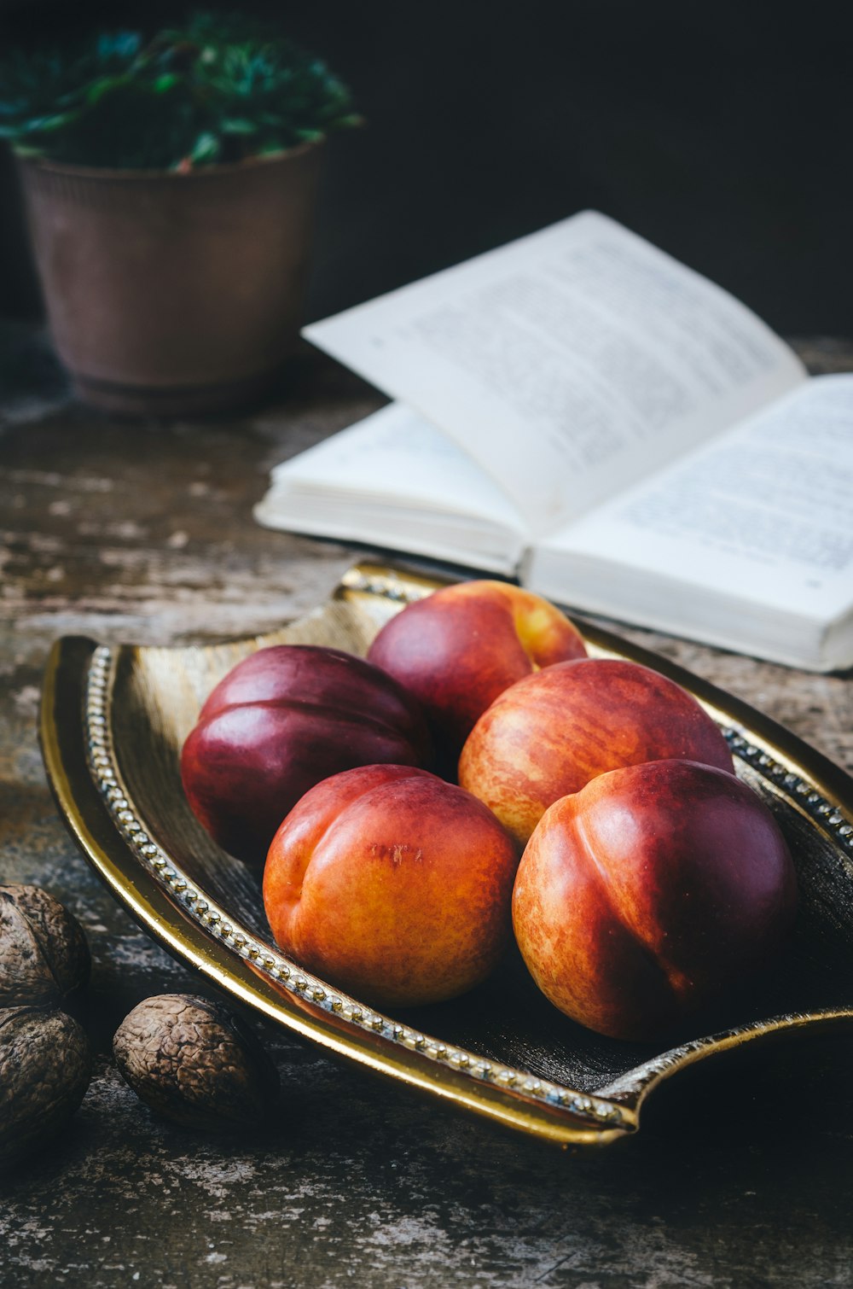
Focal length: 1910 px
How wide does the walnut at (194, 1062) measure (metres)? roughly 0.039m
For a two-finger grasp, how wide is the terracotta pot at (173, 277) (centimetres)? roughly 10.9cm
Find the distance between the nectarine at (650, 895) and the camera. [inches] roughly 16.6in
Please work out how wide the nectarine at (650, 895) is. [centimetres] roughly 6.4cm
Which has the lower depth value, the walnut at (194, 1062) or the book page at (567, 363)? the walnut
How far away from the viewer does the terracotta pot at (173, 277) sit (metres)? roughly 0.783m
